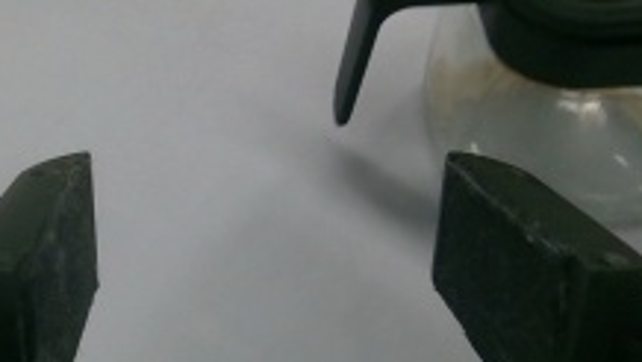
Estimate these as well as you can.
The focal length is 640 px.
Prompt: the camera and the jug @ (608, 22) less than 8cm apart? Return a boolean.
Response: false

Prompt: Which object lies further away from the lens, point (555, 301) or point (354, 357)? Reply in plain English.
Response: Point (354, 357) sits farther back.

Prompt: Distance of point (16, 301) from the lens, in centimetres? Reply in plain English.
Response: Point (16, 301) sits about 6.3cm away.

Prompt: Who's closer to the camera, point (416, 195) or point (440, 1)? Reply in plain English.
Response: Point (440, 1) is closer to the camera.

